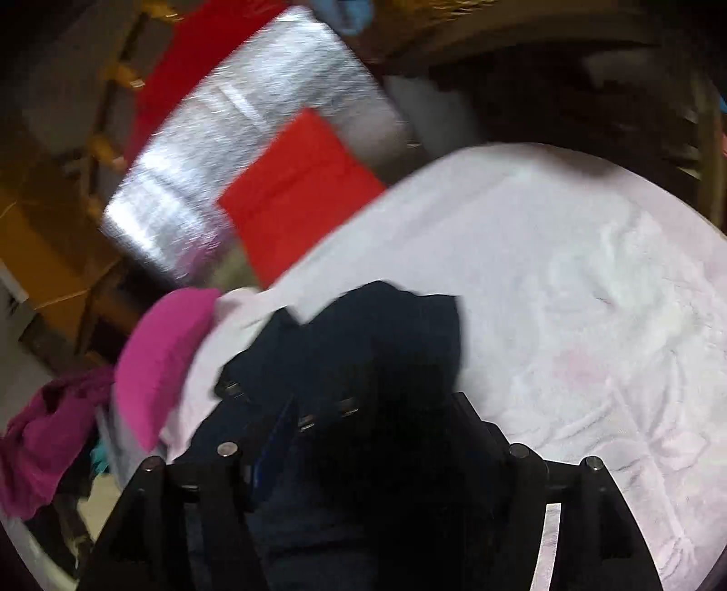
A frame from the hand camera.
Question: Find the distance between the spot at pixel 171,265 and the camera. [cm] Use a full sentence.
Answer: The spot at pixel 171,265 appears at a camera distance of 85 centimetres.

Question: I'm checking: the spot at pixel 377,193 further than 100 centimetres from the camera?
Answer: no

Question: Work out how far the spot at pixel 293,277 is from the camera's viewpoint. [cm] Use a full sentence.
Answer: The distance from the camera to the spot at pixel 293,277 is 56 centimetres.

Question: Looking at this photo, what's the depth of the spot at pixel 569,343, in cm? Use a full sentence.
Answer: From the lens, the spot at pixel 569,343 is about 17 centimetres away.

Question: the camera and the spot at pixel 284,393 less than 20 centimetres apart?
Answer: no

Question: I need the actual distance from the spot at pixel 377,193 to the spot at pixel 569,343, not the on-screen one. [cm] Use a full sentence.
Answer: The vector from the spot at pixel 377,193 to the spot at pixel 569,343 has a length of 57 centimetres.

